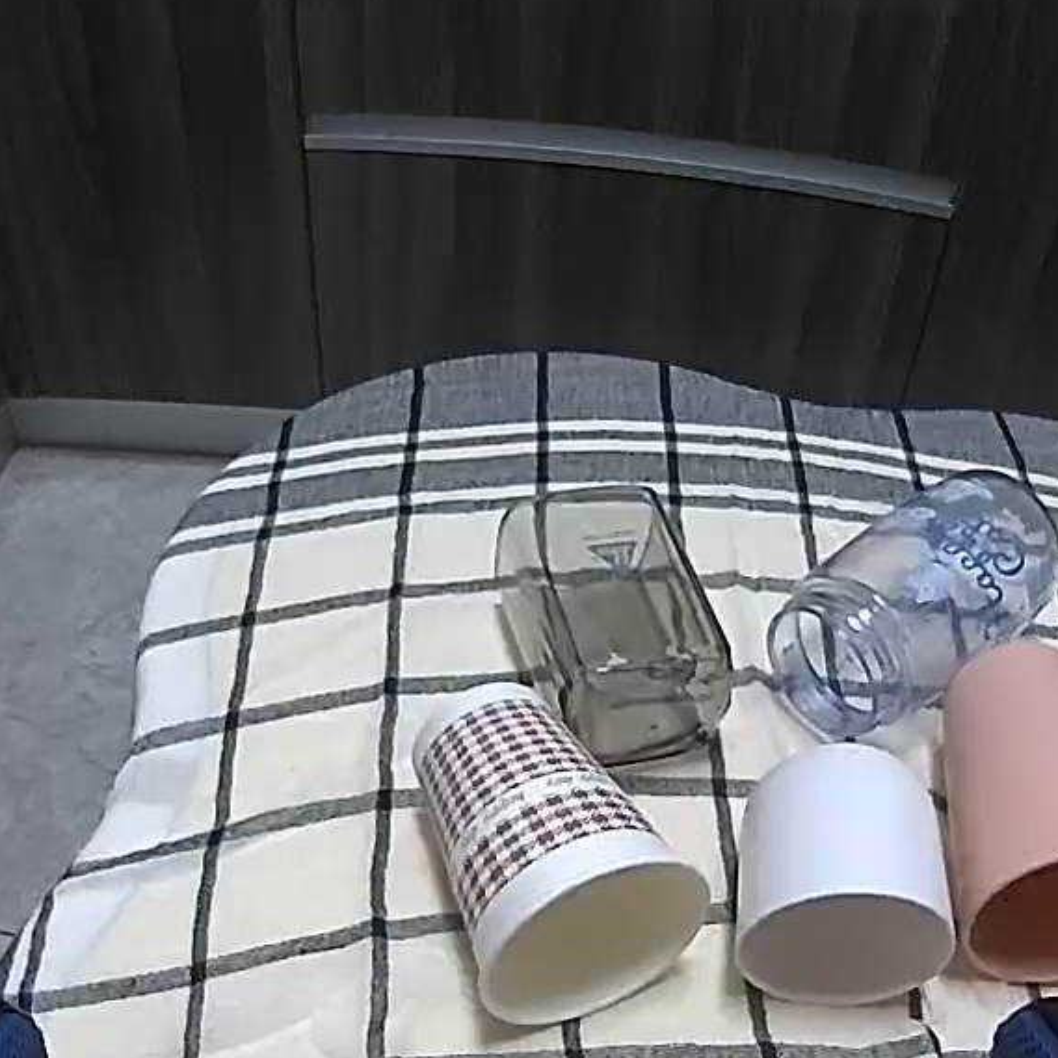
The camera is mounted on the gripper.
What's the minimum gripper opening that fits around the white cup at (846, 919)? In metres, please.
For the white cup at (846, 919), the width is 0.062 m.
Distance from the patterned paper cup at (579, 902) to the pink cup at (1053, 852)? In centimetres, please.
The direct distance between the pink cup at (1053, 852) and the patterned paper cup at (579, 902) works out to 14.5 cm.
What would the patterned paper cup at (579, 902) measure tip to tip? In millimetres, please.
The longest visible dimension of the patterned paper cup at (579, 902) is 106 mm.
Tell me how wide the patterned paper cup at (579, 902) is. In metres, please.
A gripper closing on the patterned paper cup at (579, 902) needs an opening of about 0.059 m.
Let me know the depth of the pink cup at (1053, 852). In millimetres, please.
The camera is separated from the pink cup at (1053, 852) by 315 mm.
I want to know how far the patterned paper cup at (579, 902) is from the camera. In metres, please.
The patterned paper cup at (579, 902) is at a depth of 0.319 m.
